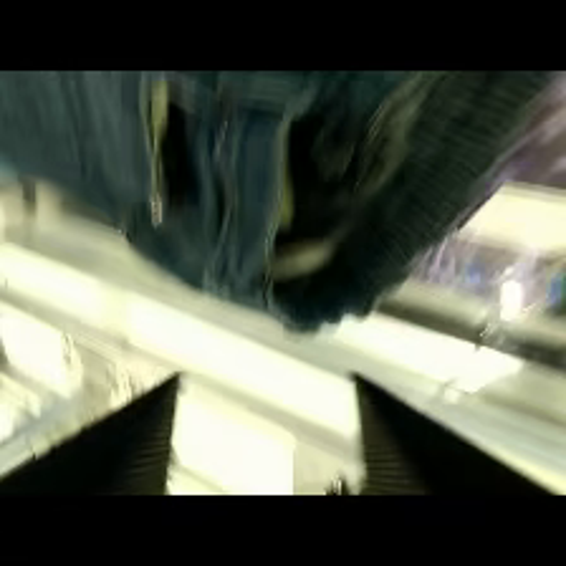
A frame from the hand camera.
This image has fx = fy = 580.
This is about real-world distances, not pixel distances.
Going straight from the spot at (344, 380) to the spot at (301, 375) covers 3.2 centimeters.
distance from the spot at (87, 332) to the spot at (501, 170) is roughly 38.6 centimeters
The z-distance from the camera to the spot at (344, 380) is 36.1 centimeters.
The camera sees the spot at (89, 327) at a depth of 52.4 centimeters.
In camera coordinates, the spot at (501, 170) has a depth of 25.2 centimeters.
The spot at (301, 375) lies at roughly 38.1 centimeters from the camera.
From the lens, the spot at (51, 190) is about 46.6 centimeters away.
